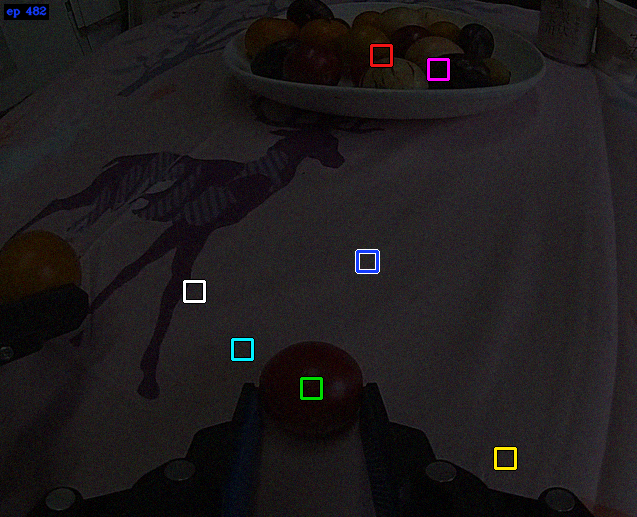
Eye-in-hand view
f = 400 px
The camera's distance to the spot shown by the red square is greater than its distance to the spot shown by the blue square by 89mm.
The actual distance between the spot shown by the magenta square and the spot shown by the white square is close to 184mm.
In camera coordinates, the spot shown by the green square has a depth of 108mm.
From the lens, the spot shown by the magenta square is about 214mm away.
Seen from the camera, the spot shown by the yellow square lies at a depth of 106mm.
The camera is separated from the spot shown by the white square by 169mm.
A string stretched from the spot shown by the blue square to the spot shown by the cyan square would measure 64mm.
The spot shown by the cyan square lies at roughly 147mm from the camera.
